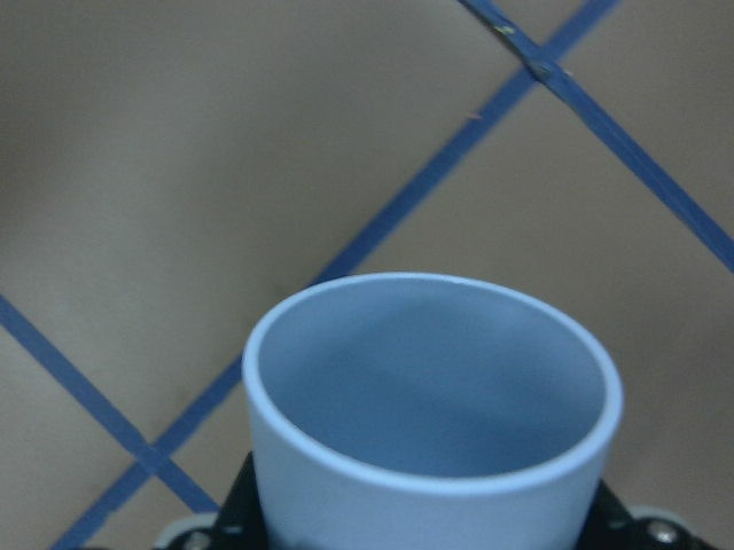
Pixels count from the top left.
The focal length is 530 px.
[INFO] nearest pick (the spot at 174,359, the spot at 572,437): the spot at 572,437
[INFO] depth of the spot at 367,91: 22.7 cm
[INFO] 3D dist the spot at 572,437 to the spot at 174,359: 16.2 cm
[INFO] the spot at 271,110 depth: 22.7 cm
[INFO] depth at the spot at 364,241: 22.8 cm
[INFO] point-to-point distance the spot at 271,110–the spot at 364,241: 6.8 cm
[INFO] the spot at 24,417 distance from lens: 23.0 cm
